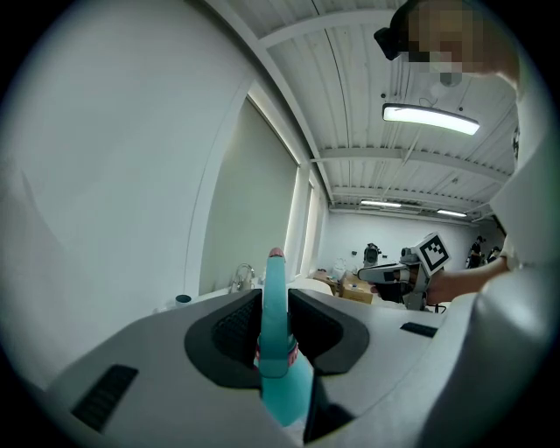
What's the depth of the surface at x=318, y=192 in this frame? Roughly 9.3 feet
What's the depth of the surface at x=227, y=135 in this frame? Roughly 2.3 feet
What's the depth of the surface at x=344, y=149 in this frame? Roughly 6.0 feet
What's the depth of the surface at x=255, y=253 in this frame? Roughly 4.5 feet
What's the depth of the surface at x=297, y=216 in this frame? Roughly 6.7 feet
